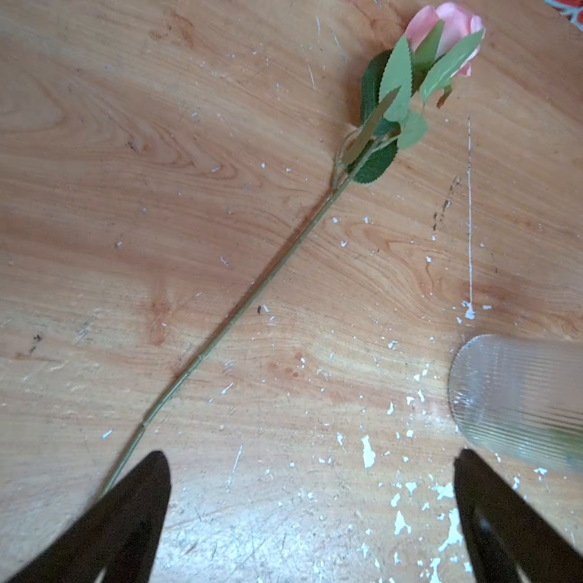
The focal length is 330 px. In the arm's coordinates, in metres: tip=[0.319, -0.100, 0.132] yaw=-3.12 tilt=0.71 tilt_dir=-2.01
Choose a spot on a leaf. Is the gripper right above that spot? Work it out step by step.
Leaf: at (458, 55)
Where the gripper would land: (237, 397)
Offset right in the image: about 0.141 m
Offset up in the image: about 0.220 m
Image right, in the arm's axes = (cos(yaw), sin(yaw)) = (cos(-3.12), sin(-3.12)) = (-1.000, -0.022)
Image up, in the arm's axes = (-sin(yaw), cos(yaw)) = (0.022, -1.000)
Move = offset right * image right + offset up * image up = 0.141 * (-1.000, -0.022) + 0.220 * (0.022, -1.000) = (-0.136, -0.223) m
New position = tip + move = (0.319, -0.100) + (-0.136, -0.223) = (0.183, -0.323) m
Distance to move = sqrt((-0.136)^2 + (-0.223)^2) = 0.261 m
Lined up (within 0.02 m)? 0.261 >= 0.02, so no
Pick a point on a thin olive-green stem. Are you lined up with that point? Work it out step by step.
Thin olive-green stem: at (293, 244)
Where the gripper would land: (237, 397)
Offset right in the image: about 0.036 m
Offset up in the image: about 0.096 m
Image right, in the arm's axes = (cos(yaw), sin(yaw)) = (cos(-3.12), sin(-3.12)) = (-1.000, -0.022)
Image up, in the arm's axes = (-sin(yaw), cos(yaw)) = (0.022, -1.000)
Move = offset right * image right + offset up * image up = 0.036 * (-1.000, -0.022) + 0.096 * (0.022, -1.000) = (-0.034, -0.097) m
New position = tip + move = (0.319, -0.100) + (-0.034, -0.097) = (0.285, -0.197) m
Distance to move = sqrt((-0.034)^2 + (-0.097)^2) = 0.103 m
Lined up (within 0.02 m)? 0.103 >= 0.02, so no
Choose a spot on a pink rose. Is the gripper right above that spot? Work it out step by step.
Pink rose: at (462, 23)
Where the gripper would land: (237, 397)
Offset right in the image: about 0.156 m
Offset up in the image: about 0.259 m
Image right, in the arm's axes = (cos(yaw), sin(yaw)) = (cos(-3.12), sin(-3.12)) = (-1.000, -0.022)
Image up, in the arm's axes = (-sin(yaw), cos(yaw)) = (0.022, -1.000)
Move = offset right * image right + offset up * image up = 0.156 * (-1.000, -0.022) + 0.259 * (0.022, -1.000) = (-0.150, -0.262) m
New position = tip + move = (0.319, -0.100) + (-0.150, -0.262) = (0.169, -0.362) m
Distance to move = sqrt((-0.150)^2 + (-0.262)^2) = 0.302 m
Lined up (within 0.02 m)? 0.302 >= 0.02, so no
